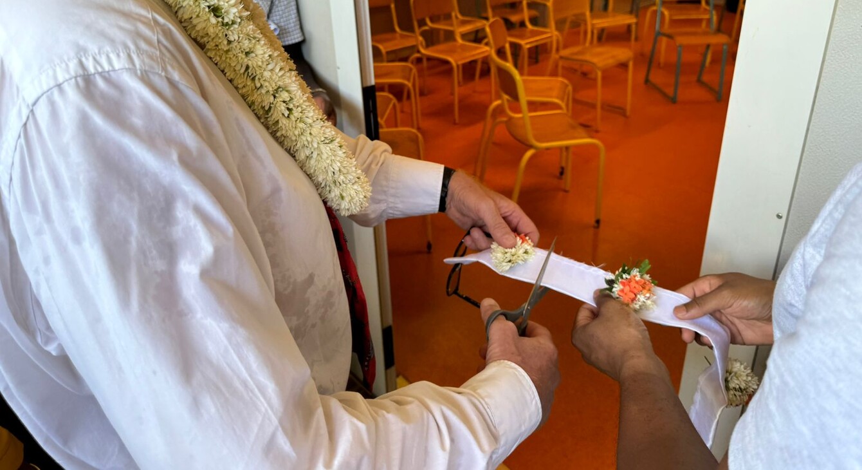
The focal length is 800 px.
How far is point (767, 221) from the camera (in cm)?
110.2
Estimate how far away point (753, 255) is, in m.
1.134
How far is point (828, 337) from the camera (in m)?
0.653
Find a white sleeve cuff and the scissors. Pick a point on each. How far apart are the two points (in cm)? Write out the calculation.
White sleeve cuff: pixel (507, 404), depth ≈ 101.2 cm
Scissors: pixel (527, 305), depth ≈ 118.2 cm
Gap across the image ≈ 11.8 cm
Depth gap = 118.2 - 101.2 = 17.0 cm
Total distance = √(gap across the image² + depth gap²) = √(11.8² + 17.0²) = 20.7 cm
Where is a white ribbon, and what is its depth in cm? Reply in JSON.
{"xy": [662, 315], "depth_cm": 116.4}
